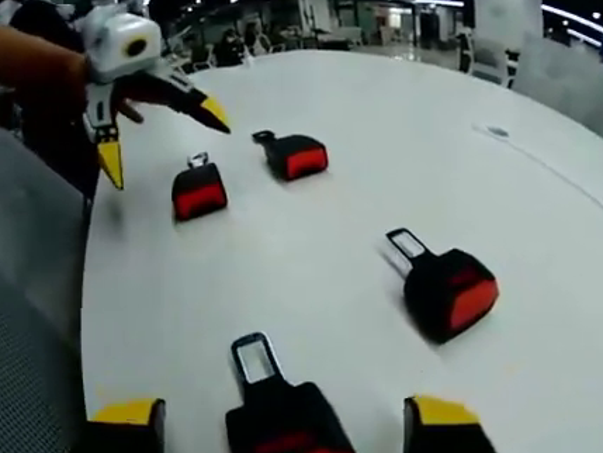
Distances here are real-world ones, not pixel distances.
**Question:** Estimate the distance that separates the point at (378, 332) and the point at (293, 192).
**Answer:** 16.6 cm

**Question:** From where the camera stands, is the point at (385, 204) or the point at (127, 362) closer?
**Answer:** the point at (127, 362)

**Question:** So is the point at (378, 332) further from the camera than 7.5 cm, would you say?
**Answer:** yes

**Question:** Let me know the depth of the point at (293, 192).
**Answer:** 28.7 cm

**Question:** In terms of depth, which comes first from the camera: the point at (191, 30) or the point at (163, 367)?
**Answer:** the point at (163, 367)

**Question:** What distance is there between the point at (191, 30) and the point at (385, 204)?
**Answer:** 665.8 cm

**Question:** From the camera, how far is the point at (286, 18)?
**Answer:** 493.6 cm

